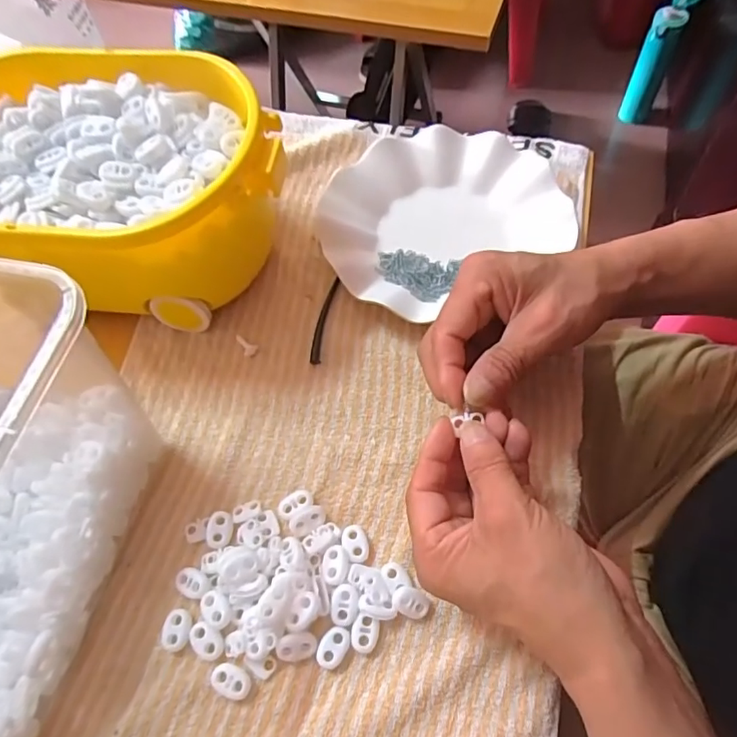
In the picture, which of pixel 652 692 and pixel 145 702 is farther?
pixel 145 702

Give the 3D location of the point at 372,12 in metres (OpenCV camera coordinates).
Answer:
(0.007, -0.376, 0.599)

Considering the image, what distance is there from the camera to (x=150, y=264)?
0.33 m

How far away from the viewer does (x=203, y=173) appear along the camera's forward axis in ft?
1.12

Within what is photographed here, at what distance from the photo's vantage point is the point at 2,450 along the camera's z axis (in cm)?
19.6

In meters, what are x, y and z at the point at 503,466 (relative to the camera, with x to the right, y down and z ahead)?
(0.068, 0.050, 0.245)

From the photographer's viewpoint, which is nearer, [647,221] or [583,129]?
[647,221]

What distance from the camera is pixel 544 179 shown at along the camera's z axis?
0.41 metres

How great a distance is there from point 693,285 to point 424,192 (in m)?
0.22

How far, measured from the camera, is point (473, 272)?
11.20 inches

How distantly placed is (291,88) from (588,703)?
1183 mm

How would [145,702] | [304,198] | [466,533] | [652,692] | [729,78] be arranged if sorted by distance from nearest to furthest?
[652,692]
[466,533]
[145,702]
[304,198]
[729,78]

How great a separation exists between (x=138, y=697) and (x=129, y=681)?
0.035ft

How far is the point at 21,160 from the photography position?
14.21 inches

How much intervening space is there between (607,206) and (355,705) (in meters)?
1.15

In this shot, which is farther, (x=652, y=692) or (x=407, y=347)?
(x=407, y=347)

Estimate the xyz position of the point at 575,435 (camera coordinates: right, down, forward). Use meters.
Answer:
(0.133, 0.045, 0.318)

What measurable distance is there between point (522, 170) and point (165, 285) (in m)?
0.29

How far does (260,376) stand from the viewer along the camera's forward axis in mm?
364

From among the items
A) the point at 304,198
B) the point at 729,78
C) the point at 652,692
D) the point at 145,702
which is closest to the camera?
the point at 652,692

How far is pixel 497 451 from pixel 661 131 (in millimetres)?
1256

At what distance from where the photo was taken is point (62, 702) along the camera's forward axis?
0.28 m

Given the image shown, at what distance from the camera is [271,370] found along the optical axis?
36.6 cm
